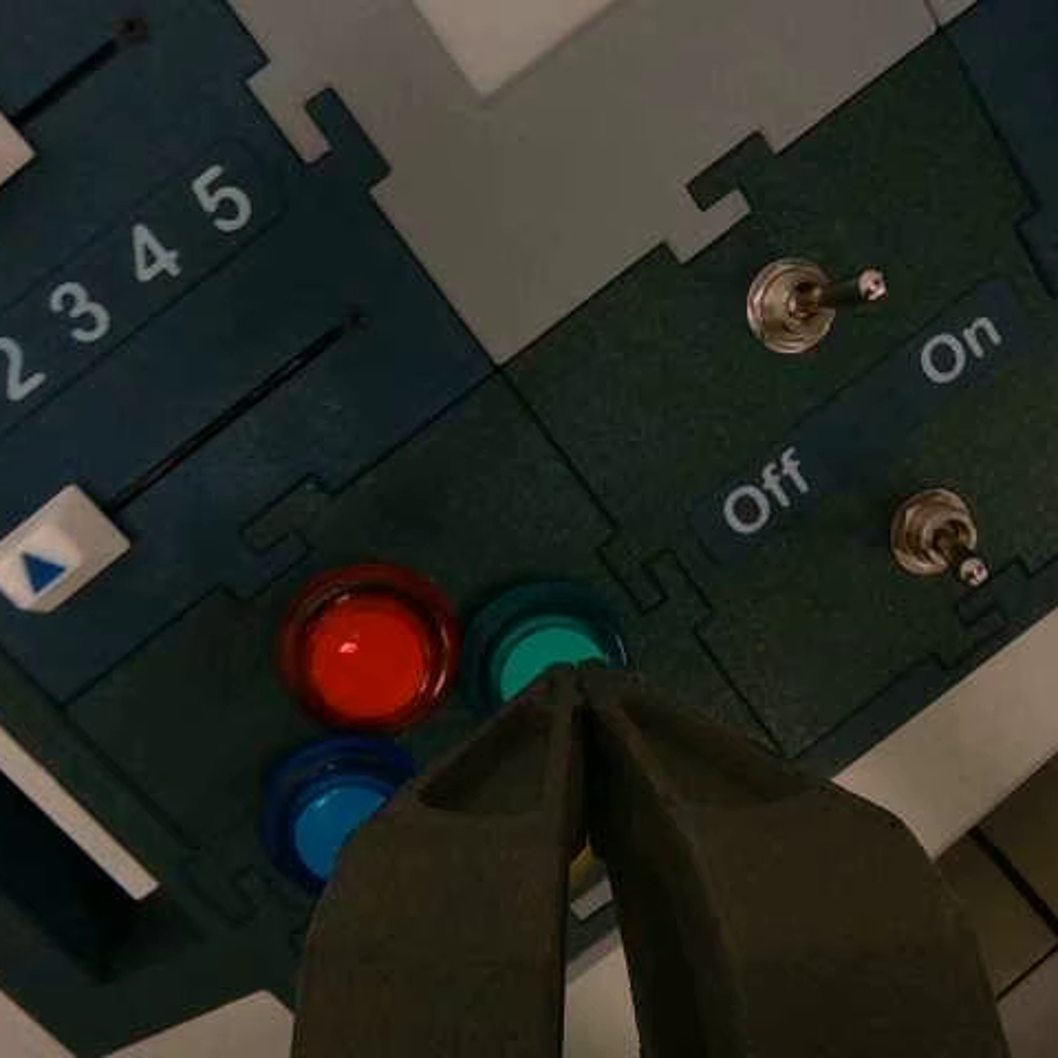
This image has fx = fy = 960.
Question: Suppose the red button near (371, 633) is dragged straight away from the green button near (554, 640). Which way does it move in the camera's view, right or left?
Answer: left

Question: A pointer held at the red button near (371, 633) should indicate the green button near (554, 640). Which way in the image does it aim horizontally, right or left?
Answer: right

